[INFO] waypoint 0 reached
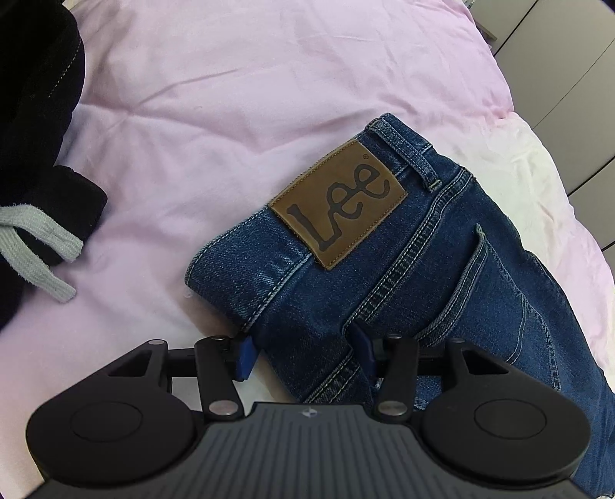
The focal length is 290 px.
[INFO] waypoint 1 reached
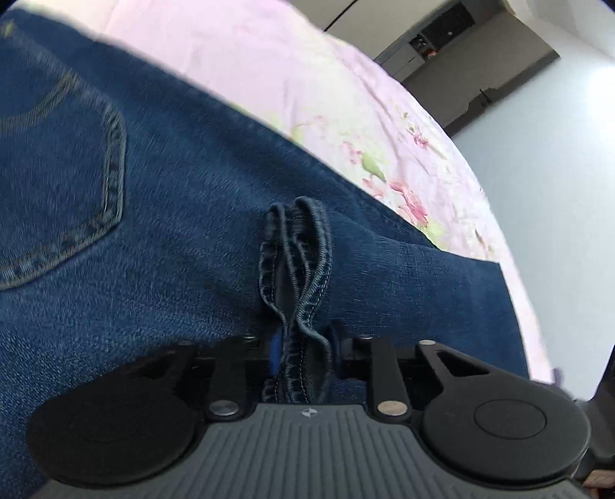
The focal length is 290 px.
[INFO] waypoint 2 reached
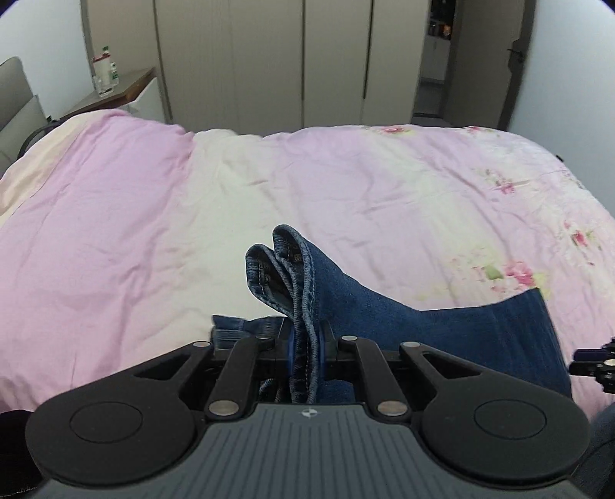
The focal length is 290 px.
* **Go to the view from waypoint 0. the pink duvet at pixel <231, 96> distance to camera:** 17 cm
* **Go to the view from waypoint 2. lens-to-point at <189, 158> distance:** 65 cm
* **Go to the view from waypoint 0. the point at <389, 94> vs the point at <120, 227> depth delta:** 10 cm
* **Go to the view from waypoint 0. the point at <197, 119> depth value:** 17 cm
